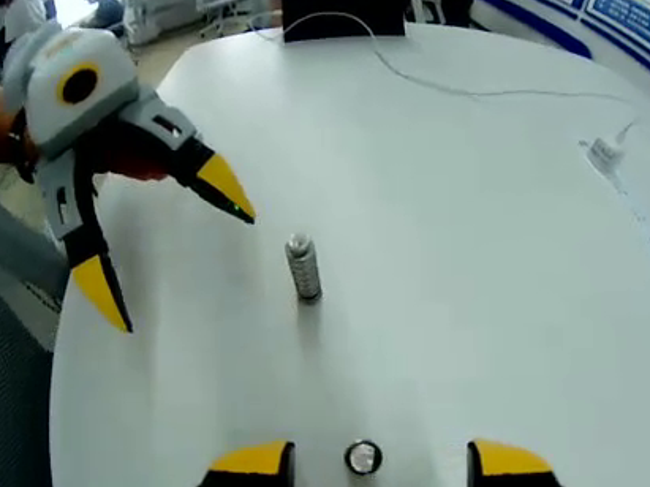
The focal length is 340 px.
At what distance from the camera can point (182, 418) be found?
173 mm

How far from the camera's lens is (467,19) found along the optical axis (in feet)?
6.227

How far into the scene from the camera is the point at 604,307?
0.635 feet

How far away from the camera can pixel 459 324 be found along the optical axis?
0.650 feet

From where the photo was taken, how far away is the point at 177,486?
146mm

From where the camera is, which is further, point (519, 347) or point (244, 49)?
point (244, 49)

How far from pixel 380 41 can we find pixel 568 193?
0.430 metres

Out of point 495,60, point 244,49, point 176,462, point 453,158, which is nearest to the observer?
point 176,462

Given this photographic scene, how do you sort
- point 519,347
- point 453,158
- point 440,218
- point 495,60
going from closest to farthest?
1. point 519,347
2. point 440,218
3. point 453,158
4. point 495,60

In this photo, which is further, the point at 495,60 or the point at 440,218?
the point at 495,60

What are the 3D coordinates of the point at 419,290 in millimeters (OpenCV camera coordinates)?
(63, 31, 216)

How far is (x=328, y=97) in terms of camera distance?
38.2 cm

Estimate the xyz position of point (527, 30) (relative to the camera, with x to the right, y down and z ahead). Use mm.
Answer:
(1738, -2105, 2238)

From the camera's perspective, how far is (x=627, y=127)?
387 mm

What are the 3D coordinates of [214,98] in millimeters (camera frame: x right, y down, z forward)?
(-156, -198, 409)

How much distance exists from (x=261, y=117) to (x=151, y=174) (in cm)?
17.7

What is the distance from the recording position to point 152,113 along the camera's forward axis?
0.193m

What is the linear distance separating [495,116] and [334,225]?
0.269 m

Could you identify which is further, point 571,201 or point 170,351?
point 571,201

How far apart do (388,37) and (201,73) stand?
0.340 meters

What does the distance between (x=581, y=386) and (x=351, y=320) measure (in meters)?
0.167

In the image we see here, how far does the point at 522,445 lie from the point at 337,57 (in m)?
0.536

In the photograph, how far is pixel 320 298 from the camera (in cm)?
21.7
